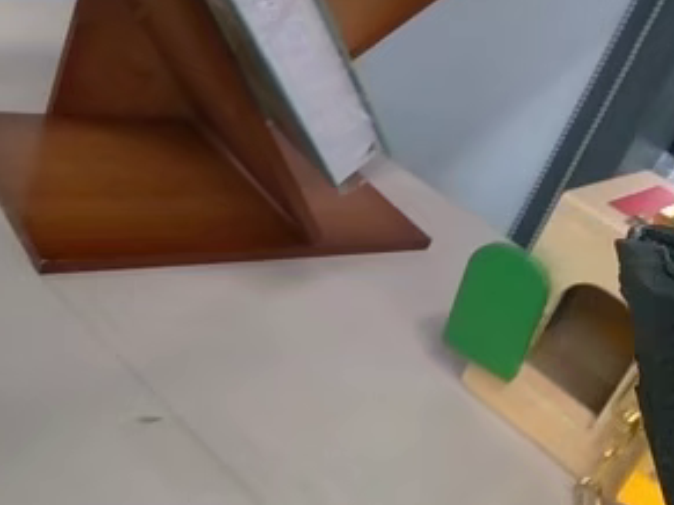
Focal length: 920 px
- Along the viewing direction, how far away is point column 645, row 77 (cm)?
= 74.3
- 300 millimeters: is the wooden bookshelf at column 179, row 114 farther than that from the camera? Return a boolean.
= True
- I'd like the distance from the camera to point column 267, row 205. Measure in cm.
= 55.1
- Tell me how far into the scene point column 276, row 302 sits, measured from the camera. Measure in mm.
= 487
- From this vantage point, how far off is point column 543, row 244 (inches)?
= 17.9
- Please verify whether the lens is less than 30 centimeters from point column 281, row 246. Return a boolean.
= False
